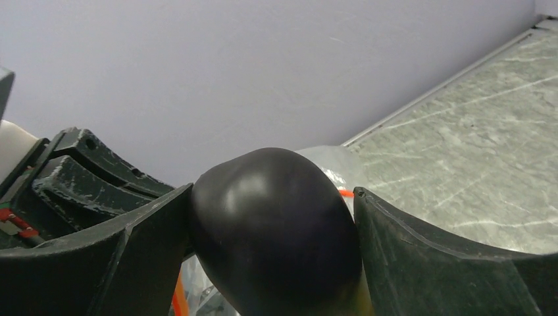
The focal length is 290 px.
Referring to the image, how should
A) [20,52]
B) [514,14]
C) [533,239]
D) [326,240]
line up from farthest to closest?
1. [514,14]
2. [20,52]
3. [533,239]
4. [326,240]

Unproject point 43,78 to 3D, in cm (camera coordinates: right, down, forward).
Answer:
(-36.5, -11.9, 42.8)

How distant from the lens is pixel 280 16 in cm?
45.0

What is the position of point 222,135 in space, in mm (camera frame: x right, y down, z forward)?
(-118, -39, 543)

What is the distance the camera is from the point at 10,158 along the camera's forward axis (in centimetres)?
14.3

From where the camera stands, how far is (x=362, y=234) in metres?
0.13

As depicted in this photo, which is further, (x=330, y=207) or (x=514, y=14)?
(x=514, y=14)

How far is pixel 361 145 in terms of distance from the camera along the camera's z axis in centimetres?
53.0

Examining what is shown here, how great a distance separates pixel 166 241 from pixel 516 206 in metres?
0.38

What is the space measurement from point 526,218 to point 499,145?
115 mm

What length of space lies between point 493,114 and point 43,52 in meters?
0.67

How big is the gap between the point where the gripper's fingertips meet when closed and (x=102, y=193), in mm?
95

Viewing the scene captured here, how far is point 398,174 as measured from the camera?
1.456 feet

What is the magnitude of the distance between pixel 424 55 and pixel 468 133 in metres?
0.19

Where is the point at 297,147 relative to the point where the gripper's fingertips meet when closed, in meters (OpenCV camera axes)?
(0.034, -0.037, 0.443)

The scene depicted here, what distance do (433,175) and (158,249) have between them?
40.2cm

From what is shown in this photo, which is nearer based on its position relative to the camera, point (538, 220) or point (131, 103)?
point (538, 220)

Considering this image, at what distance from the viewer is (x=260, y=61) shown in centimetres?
48.2

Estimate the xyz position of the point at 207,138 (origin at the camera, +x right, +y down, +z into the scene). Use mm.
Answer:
(-145, -34, 541)

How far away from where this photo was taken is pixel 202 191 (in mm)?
124

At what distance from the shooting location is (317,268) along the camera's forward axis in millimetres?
109

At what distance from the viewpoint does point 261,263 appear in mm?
106

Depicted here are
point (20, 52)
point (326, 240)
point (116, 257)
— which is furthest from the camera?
point (20, 52)

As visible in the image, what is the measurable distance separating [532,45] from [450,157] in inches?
10.52

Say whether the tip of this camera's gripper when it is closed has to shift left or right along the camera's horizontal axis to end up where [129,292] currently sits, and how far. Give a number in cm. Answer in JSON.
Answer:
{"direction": "left", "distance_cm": 4.2}

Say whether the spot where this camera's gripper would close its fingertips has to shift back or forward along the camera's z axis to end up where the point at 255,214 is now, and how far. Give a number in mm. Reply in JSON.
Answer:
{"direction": "back", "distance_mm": 42}

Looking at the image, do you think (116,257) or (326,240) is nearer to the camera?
(116,257)
